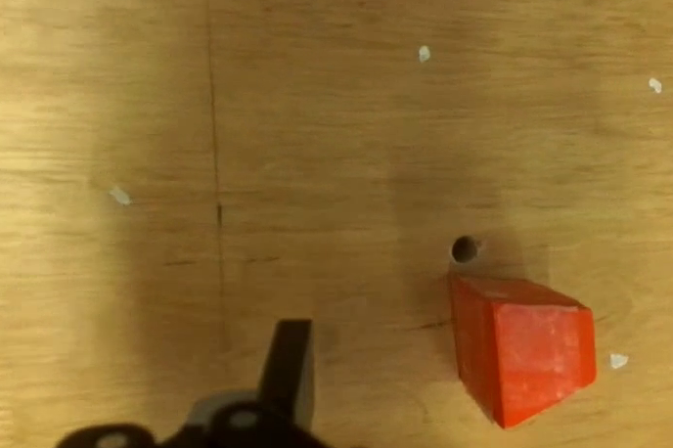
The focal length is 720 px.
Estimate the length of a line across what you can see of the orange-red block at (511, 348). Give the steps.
True size ~ 4.5 cm
Endpoints: (455, 353), (593, 341)
Apparent size = sqrt((593 - 455)**2 + (353 - 341)**2) = 139 px
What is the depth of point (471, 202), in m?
0.238
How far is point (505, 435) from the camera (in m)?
0.262
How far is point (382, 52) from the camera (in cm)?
21.9
